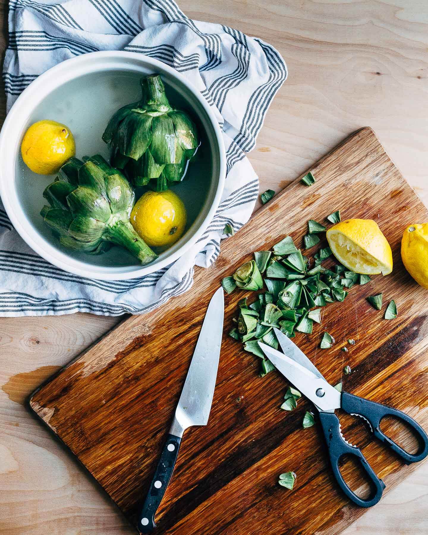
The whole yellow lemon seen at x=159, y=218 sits 64.5 cm from the camera.
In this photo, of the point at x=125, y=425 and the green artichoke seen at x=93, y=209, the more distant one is the point at x=125, y=425.
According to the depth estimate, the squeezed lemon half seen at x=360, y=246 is 69.1 cm from the camera.
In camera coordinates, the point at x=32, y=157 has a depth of 64.3 cm.
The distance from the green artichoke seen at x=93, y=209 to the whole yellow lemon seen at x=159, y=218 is 6.9 cm.
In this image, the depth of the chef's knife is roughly 72.6 cm.
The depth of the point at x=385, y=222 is 74.6 cm.
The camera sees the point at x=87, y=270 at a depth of 65.6 cm.
